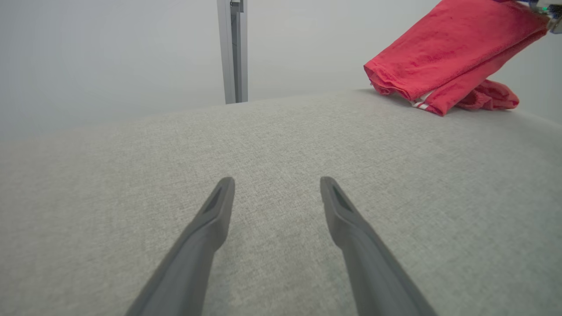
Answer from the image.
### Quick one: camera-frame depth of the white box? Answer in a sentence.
This photo doesn't show any white box.

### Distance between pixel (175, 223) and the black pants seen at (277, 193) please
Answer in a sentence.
I don't see the black pants anywhere in the frame.

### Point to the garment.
(443, 61)

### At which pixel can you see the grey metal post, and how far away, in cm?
(232, 48), 52.2 cm

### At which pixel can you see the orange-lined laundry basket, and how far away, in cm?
This photo doesn't show any orange-lined laundry basket.

